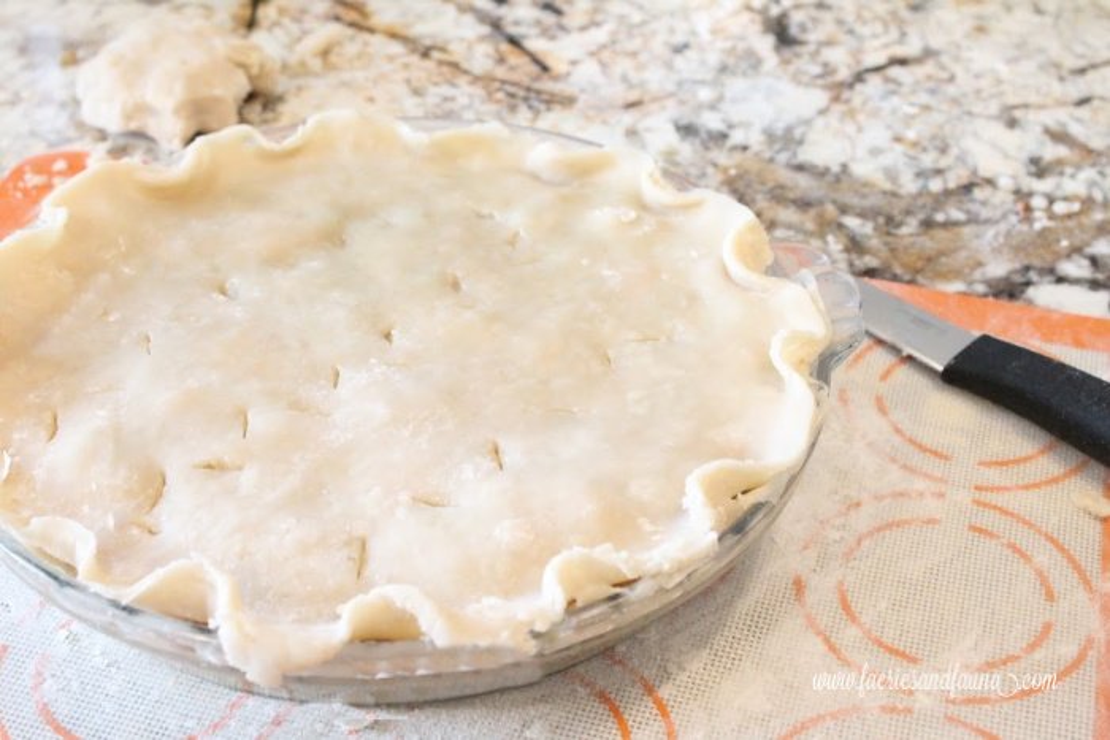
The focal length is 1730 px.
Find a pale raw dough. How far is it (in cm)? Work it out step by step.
Pixel: (172, 80)
Endpoints: (78, 92), (275, 65)
Span in the image = sqrt((275 - 78)^2 + (92 - 65)^2) = 199 px
True span ≈ 8.6 cm
Depth = focal length * true span / span in the image = 1730 * 8.6 / 199 = 74.8 cm
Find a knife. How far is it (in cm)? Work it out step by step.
Pixel: (996, 370)
Endpoints: (860, 293), (1107, 427)
Span in the image = sqrt((1107 - 860)^2 + (427 - 293)^2) = 281 px
True span ≈ 9.7 cm
Depth = focal length * true span / span in the image = 1730 * 9.7 / 281 = 59.7 cm
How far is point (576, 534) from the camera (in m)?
0.502
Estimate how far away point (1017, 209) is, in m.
0.731
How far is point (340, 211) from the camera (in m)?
0.606
